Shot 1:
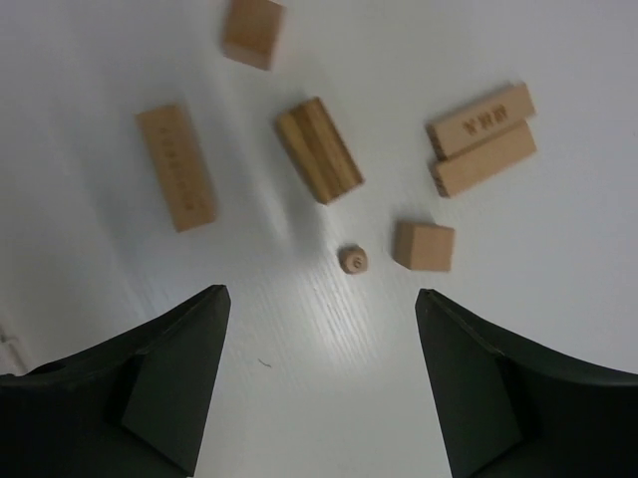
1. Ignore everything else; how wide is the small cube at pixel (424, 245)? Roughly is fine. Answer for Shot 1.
~4 centimetres
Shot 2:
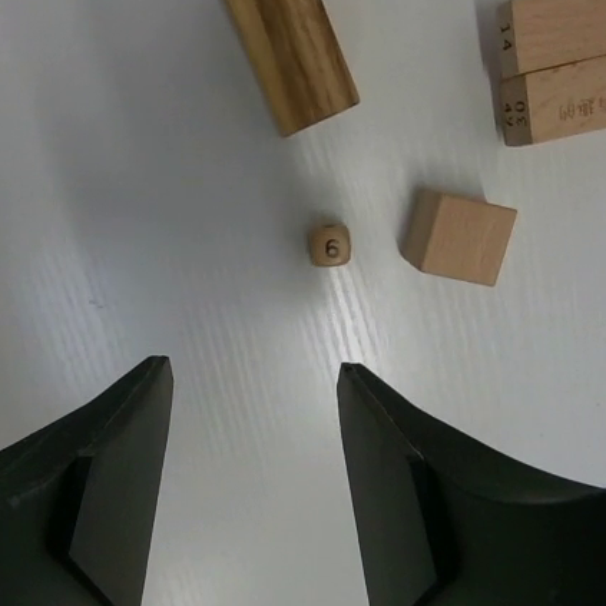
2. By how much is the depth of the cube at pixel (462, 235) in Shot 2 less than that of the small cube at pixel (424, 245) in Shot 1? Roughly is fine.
5 centimetres
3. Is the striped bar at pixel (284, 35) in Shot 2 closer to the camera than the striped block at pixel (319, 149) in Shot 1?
Yes
